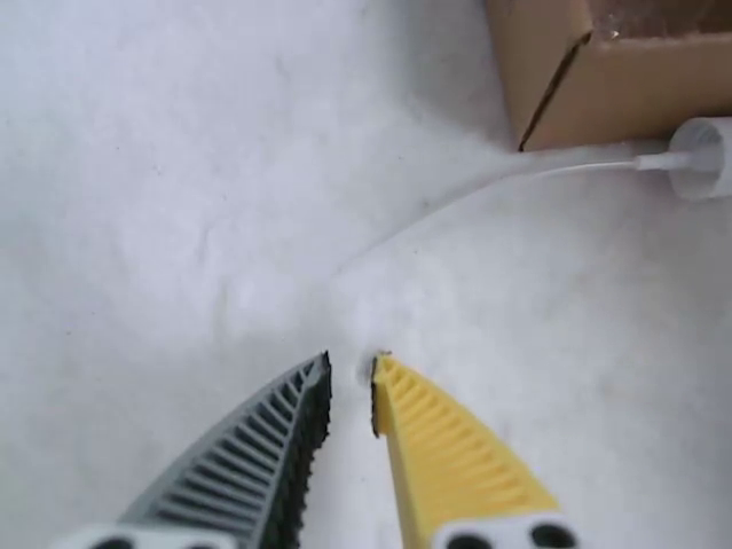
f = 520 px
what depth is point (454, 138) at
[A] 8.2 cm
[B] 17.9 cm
B
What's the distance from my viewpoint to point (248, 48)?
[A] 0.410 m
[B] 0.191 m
B
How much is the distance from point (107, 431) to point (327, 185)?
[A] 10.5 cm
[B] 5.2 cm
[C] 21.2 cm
A
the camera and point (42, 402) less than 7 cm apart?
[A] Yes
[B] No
B
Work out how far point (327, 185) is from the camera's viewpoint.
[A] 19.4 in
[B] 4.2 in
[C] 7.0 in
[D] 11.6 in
C
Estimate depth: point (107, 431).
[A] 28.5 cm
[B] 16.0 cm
B
